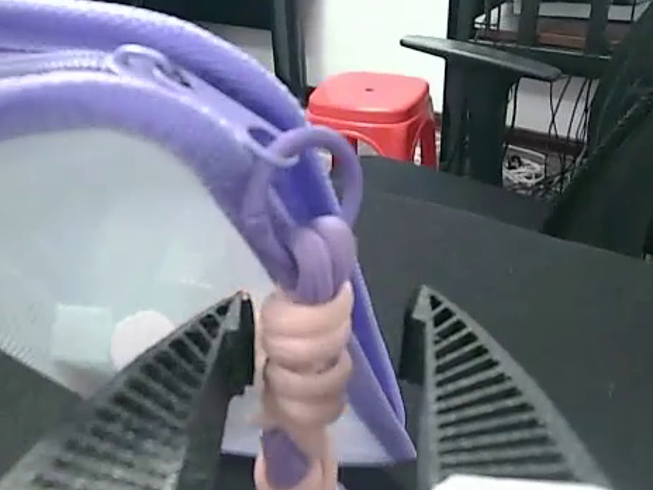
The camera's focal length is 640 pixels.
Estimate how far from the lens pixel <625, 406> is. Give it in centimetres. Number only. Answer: 28.5
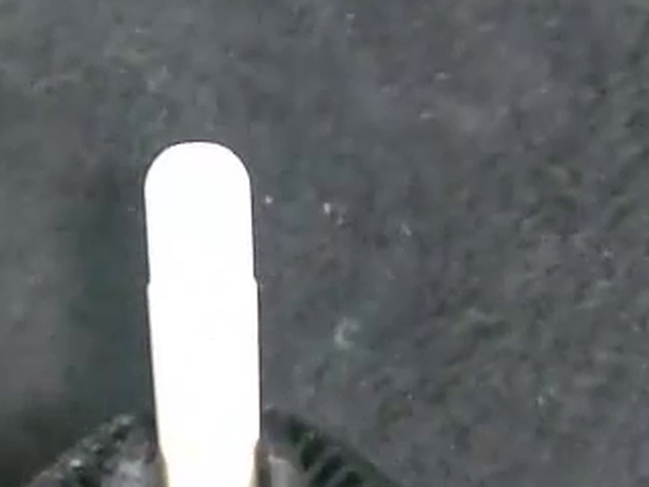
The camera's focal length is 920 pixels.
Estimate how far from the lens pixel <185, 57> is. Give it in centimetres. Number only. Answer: 12.6
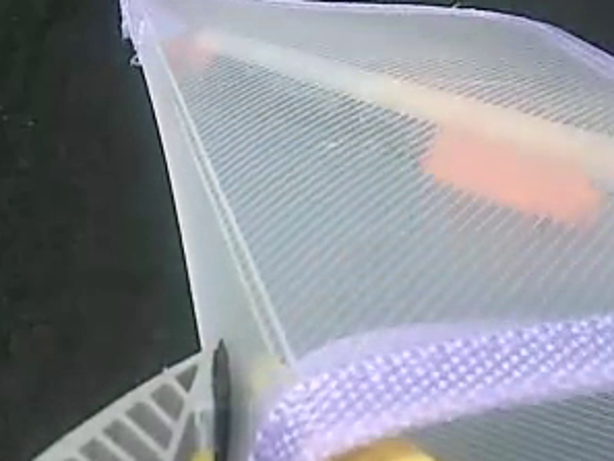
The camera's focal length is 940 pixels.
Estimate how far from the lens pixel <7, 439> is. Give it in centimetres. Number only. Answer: 28.7
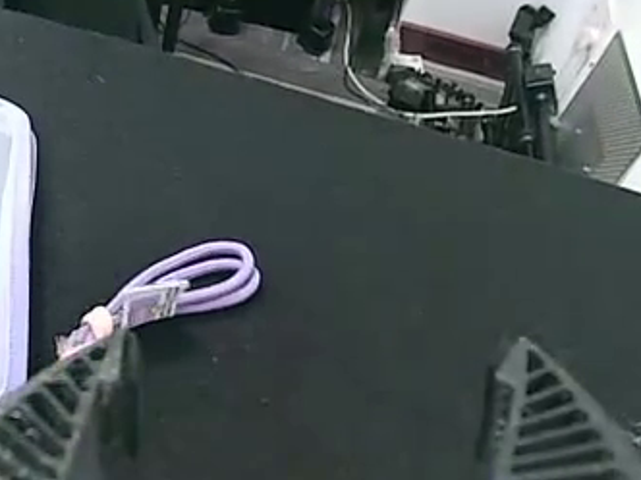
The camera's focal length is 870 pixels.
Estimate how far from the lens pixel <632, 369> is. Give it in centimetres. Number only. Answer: 43.0
